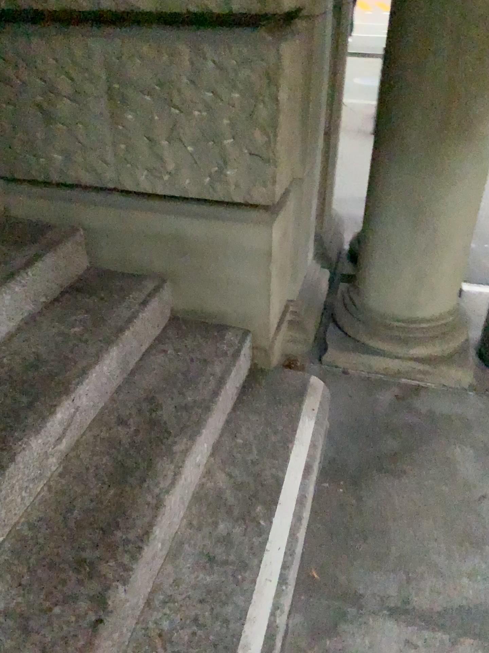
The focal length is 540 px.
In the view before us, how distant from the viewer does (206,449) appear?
160 centimetres

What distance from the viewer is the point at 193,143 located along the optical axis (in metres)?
1.63

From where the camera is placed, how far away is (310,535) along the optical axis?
1.56 metres

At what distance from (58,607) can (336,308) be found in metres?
1.57

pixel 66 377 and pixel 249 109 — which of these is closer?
pixel 66 377

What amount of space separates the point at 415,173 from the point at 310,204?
0.54 m

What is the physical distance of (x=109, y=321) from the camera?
168 cm

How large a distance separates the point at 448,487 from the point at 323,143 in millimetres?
1604

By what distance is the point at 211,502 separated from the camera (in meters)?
1.48

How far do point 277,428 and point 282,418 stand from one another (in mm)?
52

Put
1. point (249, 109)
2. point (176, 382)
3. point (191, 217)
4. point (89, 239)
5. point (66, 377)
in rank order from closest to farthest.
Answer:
point (66, 377) < point (249, 109) < point (176, 382) < point (191, 217) < point (89, 239)

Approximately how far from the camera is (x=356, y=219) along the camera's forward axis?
9.86ft

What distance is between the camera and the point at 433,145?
178cm

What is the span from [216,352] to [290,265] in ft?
1.76

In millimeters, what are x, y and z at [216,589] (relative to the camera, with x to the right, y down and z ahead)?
(-64, 638, 1277)

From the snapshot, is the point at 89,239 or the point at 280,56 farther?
the point at 89,239

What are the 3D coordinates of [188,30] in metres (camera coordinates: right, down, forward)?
(-0.15, -0.81, 1.51)

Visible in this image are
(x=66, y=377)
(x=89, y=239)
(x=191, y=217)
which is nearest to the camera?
(x=66, y=377)

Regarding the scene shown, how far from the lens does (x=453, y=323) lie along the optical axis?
2.15 meters

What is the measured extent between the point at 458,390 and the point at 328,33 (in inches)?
61.4

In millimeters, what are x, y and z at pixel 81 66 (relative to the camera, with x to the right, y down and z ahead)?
(-478, -746, 1593)

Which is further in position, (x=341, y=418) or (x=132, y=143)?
(x=341, y=418)

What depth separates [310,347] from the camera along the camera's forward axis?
7.70 ft
